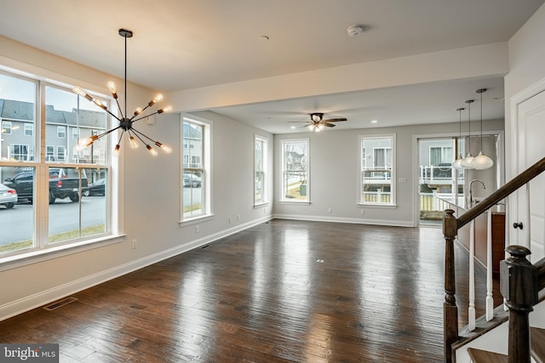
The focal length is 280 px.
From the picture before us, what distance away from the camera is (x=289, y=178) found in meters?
8.90

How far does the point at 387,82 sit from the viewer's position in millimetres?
3295

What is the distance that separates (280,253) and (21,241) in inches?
140

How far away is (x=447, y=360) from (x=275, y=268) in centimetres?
263

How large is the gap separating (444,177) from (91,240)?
8003mm

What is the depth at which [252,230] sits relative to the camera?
697 cm

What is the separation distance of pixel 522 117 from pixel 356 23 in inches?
70.8

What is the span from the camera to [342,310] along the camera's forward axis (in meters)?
2.89

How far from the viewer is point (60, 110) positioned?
334cm

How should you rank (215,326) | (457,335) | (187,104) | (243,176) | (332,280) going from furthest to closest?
(243,176)
(187,104)
(332,280)
(215,326)
(457,335)

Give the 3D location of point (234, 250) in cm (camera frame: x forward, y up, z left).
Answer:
(521, -130, 71)

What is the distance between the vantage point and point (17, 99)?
296cm

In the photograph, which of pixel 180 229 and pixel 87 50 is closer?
pixel 87 50

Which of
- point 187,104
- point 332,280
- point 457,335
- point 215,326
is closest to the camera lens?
point 457,335

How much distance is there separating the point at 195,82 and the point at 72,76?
1499 mm

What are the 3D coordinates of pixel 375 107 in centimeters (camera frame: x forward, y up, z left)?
(551, 148, -206)

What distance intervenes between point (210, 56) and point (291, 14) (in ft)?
4.00

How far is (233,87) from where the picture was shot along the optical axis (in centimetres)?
409

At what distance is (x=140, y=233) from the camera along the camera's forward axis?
4.29 metres

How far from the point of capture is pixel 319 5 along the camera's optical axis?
2.25 metres

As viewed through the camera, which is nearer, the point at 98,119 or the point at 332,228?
the point at 98,119

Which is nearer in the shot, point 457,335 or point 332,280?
point 457,335

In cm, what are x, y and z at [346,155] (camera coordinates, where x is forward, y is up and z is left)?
(808, 77, -215)
